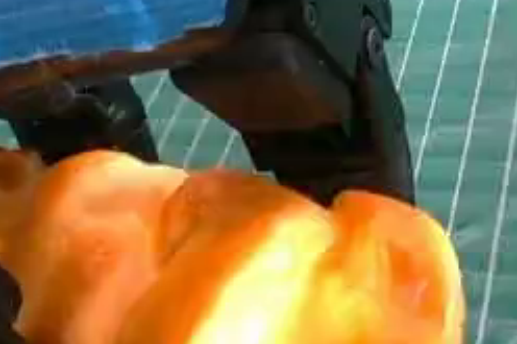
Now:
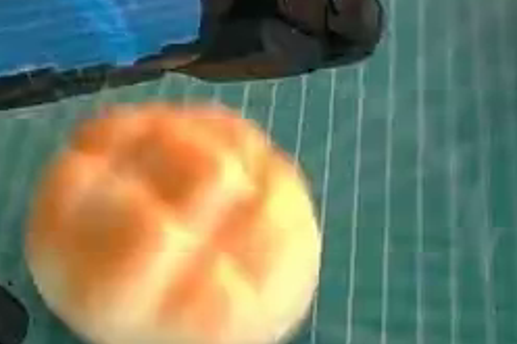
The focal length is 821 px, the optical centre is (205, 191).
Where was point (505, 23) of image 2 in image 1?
out of view
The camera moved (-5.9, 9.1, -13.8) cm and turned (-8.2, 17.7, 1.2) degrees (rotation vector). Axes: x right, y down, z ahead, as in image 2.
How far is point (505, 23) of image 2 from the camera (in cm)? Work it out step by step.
In image 1: out of view, so can't triangulate
Depth by eye ≈ 28.0 cm
